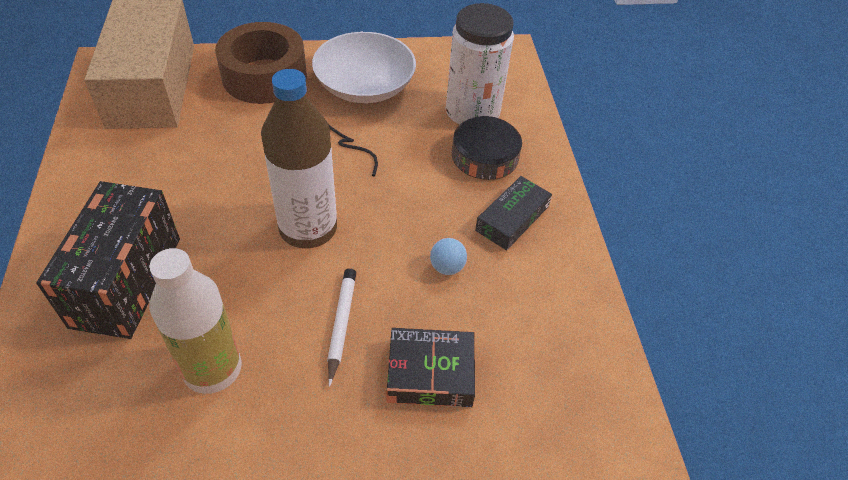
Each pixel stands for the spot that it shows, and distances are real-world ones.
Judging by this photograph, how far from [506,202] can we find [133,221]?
39.7cm

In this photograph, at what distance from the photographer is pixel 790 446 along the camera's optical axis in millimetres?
1625

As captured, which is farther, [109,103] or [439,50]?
[439,50]

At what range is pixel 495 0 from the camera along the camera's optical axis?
2.761m

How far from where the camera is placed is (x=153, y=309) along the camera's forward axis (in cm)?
55.5

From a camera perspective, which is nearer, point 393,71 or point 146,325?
point 146,325

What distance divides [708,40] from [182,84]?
7.669 feet

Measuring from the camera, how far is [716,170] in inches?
86.78

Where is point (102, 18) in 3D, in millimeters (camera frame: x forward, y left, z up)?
(2557, 1207, 832)

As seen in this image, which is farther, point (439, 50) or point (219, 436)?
point (439, 50)

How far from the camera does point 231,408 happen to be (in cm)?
63.6

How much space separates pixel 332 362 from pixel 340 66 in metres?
0.462

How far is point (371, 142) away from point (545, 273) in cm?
28.3

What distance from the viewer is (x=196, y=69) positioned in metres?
0.942

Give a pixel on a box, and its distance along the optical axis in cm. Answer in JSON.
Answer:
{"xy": [109, 260], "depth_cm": 63.5}

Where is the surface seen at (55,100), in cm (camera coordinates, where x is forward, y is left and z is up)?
(226.1, 122.4, 46.3)

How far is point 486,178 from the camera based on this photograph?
829 millimetres

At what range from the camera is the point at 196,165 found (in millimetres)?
828
